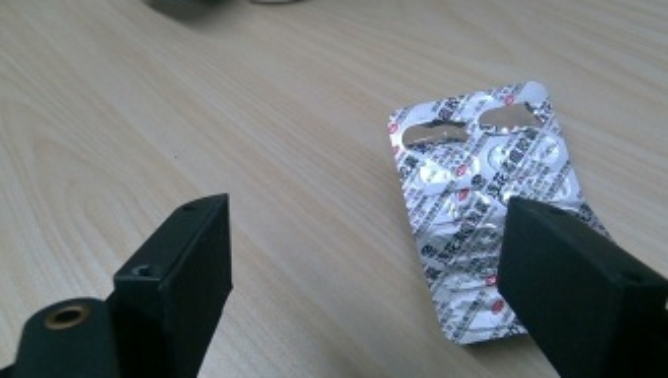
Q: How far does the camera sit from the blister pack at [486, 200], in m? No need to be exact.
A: 0.15 meters
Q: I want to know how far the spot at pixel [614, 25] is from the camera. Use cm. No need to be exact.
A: 19 centimeters
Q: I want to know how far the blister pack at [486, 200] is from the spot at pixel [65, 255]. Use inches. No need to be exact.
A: 6 inches
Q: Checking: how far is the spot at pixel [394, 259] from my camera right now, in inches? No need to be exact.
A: 6 inches
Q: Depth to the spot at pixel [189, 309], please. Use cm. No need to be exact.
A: 7 centimeters
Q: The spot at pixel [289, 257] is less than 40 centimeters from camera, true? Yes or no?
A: Yes
